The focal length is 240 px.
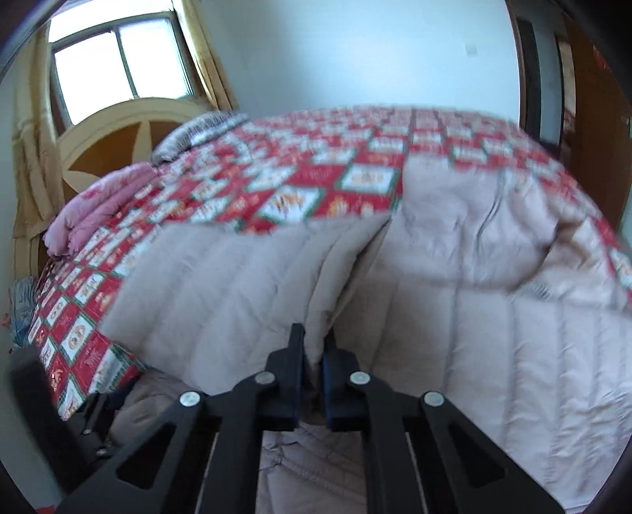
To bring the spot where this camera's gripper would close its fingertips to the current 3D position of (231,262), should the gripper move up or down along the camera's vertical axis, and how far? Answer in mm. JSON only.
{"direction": "up", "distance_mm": 42}

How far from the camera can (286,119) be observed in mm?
1081

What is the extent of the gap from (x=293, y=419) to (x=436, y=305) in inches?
5.54

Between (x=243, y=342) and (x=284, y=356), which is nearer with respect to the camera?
(x=284, y=356)

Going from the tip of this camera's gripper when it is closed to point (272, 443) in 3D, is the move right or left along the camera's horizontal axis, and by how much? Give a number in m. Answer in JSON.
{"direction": "left", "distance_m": 0.024}

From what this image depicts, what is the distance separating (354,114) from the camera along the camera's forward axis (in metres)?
0.88

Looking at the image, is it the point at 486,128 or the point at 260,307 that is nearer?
the point at 260,307

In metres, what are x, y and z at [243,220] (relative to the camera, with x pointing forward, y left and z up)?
(0.359, 0.100, 0.075)

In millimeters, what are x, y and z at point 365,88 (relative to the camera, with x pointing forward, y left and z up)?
(1528, -463, 1468)

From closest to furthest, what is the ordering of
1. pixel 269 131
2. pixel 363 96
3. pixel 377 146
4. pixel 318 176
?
1. pixel 318 176
2. pixel 377 146
3. pixel 269 131
4. pixel 363 96

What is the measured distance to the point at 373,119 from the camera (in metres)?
0.75

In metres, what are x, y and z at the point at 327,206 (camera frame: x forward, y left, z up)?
(0.334, -0.026, 0.088)

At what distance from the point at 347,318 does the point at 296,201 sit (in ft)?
0.80

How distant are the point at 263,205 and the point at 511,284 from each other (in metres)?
0.35

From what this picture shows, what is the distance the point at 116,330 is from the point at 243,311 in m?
0.12

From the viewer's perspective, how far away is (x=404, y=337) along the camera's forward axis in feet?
0.49

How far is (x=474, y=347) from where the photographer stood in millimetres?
129

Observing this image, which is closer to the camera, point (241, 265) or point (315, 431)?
point (315, 431)

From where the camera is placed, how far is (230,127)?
4.060ft

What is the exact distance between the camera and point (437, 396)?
0.212 feet

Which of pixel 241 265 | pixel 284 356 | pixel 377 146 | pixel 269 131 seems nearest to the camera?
pixel 284 356

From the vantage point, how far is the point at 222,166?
2.102 feet

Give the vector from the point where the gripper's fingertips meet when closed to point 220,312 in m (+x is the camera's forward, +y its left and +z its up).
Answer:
(0.044, 0.068, 0.003)

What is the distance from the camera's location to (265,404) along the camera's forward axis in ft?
0.23

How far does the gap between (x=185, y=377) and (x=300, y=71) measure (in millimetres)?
2293

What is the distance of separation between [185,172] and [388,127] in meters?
0.69

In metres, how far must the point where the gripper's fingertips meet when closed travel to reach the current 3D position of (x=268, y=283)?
0.06
